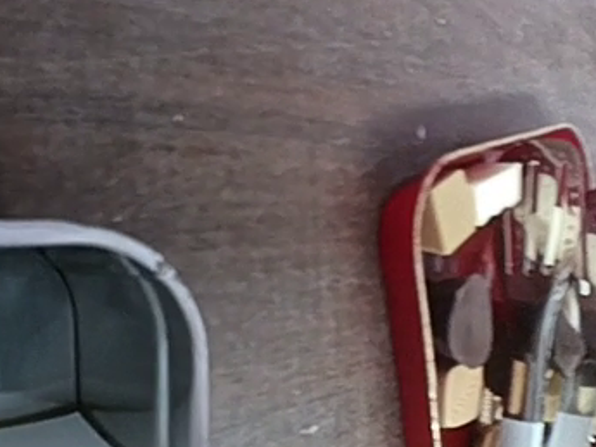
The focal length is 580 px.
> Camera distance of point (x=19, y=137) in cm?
Point (x=19, y=137) has a depth from the camera of 11.5 cm.
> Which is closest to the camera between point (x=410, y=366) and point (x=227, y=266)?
Between point (x=227, y=266) and point (x=410, y=366), the nearer to the camera turns out to be point (x=227, y=266).
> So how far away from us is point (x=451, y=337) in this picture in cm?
The distance between the lens and point (x=451, y=337) is 18.6 cm.
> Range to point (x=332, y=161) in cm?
Measured from the camera, point (x=332, y=161) is 17.9 cm away.
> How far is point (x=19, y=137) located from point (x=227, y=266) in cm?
The straight-line distance between point (x=19, y=137) and point (x=227, y=266) is 6.3 cm.
